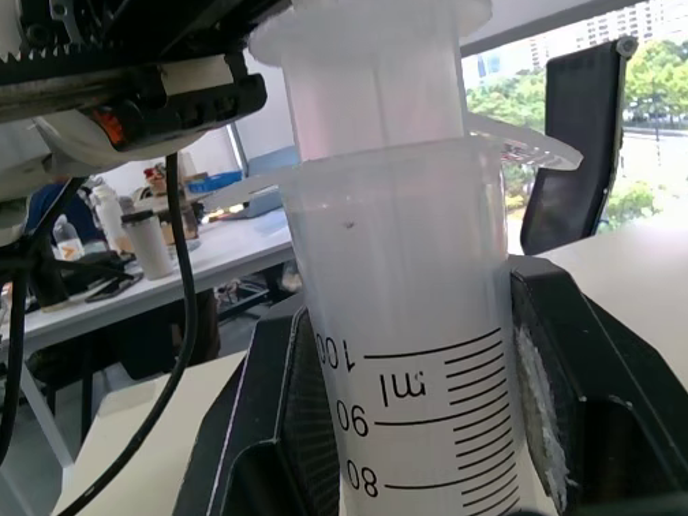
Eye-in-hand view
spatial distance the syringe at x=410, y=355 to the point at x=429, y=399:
0.7 cm
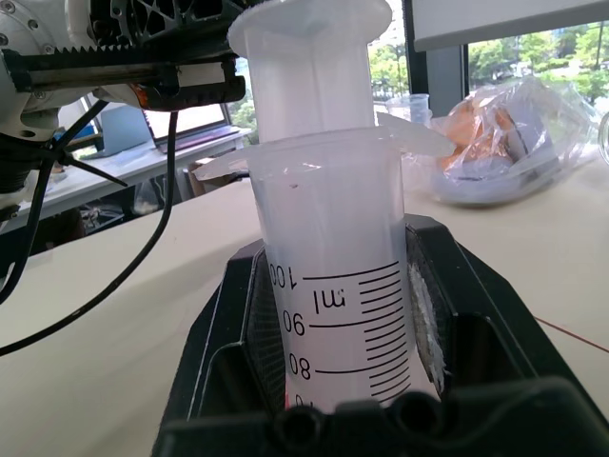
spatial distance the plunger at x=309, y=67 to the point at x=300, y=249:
3.7 cm
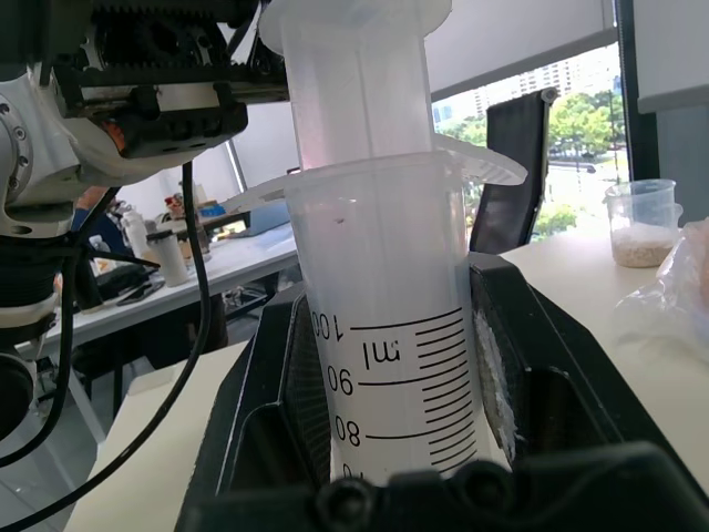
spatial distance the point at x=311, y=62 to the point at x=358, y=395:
6.1 cm
